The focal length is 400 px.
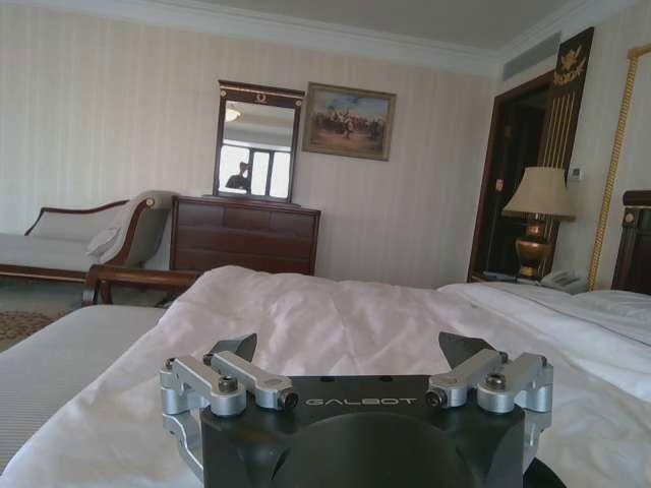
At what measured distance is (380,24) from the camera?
11.015 ft

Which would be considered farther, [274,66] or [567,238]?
[274,66]

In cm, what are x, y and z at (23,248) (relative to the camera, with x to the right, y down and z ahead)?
(-218.8, -0.2, 287.5)

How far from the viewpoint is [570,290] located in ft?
7.122

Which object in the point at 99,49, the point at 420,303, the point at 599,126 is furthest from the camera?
the point at 99,49

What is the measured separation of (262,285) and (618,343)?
1092mm

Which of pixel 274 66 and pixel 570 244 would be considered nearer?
pixel 570 244

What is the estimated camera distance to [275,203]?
3.305m

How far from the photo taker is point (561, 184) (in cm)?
247.7

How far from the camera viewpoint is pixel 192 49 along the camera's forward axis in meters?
3.374

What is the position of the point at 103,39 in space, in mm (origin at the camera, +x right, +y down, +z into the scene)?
(-1844, -1732, 3283)

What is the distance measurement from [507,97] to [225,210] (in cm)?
259.3

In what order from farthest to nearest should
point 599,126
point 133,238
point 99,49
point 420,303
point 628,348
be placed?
point 99,49
point 133,238
point 599,126
point 420,303
point 628,348

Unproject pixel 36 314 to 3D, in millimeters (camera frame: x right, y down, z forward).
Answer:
(-1898, 430, 2598)

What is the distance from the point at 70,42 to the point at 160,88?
0.770 metres

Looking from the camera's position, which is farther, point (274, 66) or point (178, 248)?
point (274, 66)

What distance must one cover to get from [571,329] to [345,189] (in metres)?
2.701

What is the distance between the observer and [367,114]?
3.609 meters

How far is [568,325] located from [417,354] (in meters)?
0.534

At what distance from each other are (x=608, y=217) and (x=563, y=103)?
0.934m

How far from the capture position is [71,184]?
339.9cm

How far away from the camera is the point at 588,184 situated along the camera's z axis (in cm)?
245.9

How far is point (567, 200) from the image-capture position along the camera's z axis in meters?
2.465
